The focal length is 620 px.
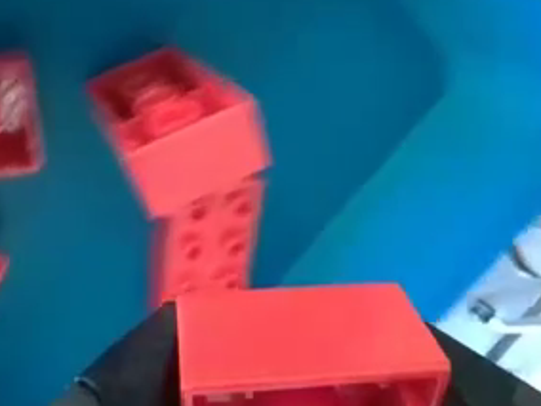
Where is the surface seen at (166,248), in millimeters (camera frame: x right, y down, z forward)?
(-37, 16, 214)

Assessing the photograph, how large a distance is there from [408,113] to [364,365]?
0.656 ft

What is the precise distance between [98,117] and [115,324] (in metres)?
0.089

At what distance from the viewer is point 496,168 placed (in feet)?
0.772

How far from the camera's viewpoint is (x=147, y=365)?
78 millimetres

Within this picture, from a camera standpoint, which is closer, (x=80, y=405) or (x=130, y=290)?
(x=80, y=405)

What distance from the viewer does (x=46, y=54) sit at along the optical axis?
0.626ft

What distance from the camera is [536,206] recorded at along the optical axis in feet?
0.714

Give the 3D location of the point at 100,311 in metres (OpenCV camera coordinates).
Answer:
(-0.068, 0.043, 0.241)

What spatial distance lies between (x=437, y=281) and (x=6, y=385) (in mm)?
173

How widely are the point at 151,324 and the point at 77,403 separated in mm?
26

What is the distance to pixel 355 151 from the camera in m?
0.259

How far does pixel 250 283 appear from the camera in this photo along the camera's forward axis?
0.267 meters

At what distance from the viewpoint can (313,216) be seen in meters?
0.265

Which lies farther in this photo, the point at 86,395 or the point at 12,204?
the point at 12,204

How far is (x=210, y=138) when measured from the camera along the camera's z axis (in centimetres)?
15.3

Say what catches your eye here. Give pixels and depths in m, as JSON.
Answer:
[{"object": "red brick", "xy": [294, 344], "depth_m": 0.079}]

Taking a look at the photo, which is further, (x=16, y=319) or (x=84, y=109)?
(x=16, y=319)
